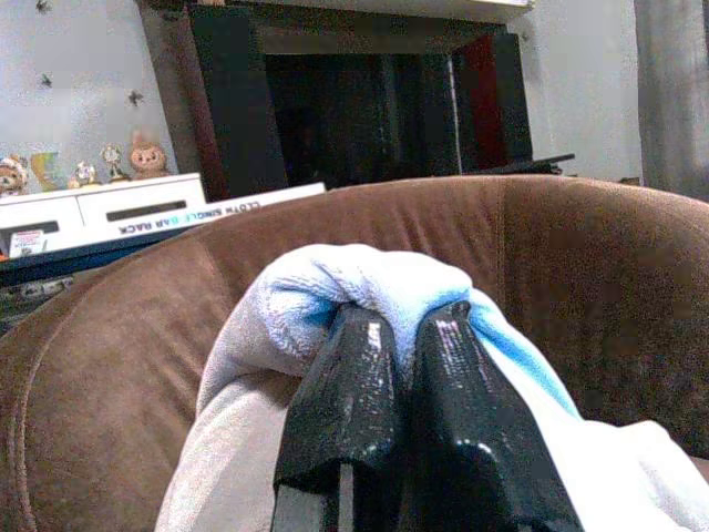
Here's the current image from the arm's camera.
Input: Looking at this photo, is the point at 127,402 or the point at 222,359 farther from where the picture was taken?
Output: Probably the point at 127,402.
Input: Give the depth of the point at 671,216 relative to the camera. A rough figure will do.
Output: It's roughly 51cm from the lens.
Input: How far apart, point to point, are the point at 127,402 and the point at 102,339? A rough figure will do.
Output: Somewhere around 7cm.
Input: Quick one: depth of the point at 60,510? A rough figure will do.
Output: Roughly 39cm from the viewpoint.
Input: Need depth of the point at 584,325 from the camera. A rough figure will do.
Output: Approximately 56cm.
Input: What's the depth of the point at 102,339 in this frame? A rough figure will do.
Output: 48cm or so.
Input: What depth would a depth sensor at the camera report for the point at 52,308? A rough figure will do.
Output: Looks like 51cm.
